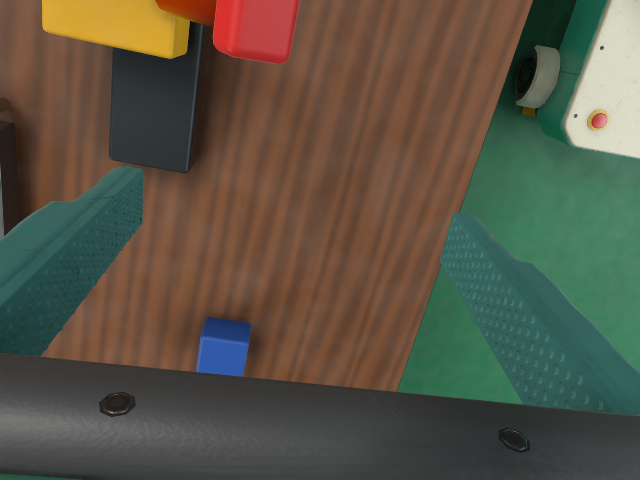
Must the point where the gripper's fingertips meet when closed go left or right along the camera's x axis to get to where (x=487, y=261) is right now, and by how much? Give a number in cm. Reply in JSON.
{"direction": "right", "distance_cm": 6.7}

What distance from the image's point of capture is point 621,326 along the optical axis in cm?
161.1

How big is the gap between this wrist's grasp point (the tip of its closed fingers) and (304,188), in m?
0.276

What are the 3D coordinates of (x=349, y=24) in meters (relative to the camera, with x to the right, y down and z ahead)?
(0.025, -0.185, 0.421)

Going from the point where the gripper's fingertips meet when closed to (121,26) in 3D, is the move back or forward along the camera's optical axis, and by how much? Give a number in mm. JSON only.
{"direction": "forward", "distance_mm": 130}

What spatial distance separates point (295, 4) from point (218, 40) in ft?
0.134

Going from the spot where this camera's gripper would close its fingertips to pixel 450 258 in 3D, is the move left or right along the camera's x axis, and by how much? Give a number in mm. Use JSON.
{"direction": "right", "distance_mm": 63}

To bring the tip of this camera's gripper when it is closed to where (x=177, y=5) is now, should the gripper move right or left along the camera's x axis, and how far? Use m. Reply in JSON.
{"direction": "left", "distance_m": 0.076}

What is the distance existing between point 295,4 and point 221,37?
0.128 ft

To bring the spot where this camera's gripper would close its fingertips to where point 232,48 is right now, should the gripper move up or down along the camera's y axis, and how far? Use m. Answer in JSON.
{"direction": "up", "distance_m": 0.080}

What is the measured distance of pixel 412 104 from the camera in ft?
1.481

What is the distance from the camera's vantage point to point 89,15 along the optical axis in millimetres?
334

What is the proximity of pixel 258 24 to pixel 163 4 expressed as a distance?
0.122 m

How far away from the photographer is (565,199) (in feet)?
4.649

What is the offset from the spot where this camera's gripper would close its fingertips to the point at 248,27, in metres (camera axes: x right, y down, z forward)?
(-0.024, -0.089, 0.019)

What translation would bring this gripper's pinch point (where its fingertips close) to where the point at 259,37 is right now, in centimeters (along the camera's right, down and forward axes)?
(-2.0, -8.6, 2.5)

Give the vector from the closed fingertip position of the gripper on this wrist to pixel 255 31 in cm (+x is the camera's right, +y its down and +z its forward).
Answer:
(-2.1, -8.8, 2.2)

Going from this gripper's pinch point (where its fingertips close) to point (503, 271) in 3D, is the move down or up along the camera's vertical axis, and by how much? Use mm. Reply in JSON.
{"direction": "down", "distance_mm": 20}

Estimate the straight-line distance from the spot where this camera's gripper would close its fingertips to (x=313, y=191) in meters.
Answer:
0.277

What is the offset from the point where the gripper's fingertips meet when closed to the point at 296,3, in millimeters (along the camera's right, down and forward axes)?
(-3, -104, 28)
